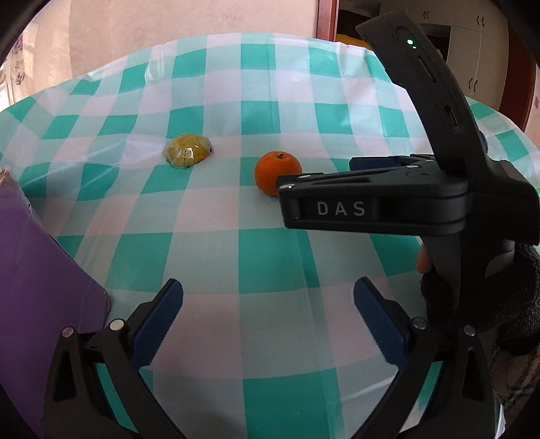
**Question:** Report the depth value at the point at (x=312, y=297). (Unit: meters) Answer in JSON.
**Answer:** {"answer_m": 0.132}

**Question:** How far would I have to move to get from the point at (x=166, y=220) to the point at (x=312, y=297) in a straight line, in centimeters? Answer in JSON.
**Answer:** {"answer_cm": 14.0}

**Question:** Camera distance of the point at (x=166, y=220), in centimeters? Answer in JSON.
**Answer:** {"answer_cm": 17.3}

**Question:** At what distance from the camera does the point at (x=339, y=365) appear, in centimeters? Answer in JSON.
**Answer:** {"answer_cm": 10.0}

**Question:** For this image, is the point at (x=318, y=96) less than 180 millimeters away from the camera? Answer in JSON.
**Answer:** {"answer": false}

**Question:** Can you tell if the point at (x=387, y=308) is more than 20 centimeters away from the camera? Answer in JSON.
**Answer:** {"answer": false}

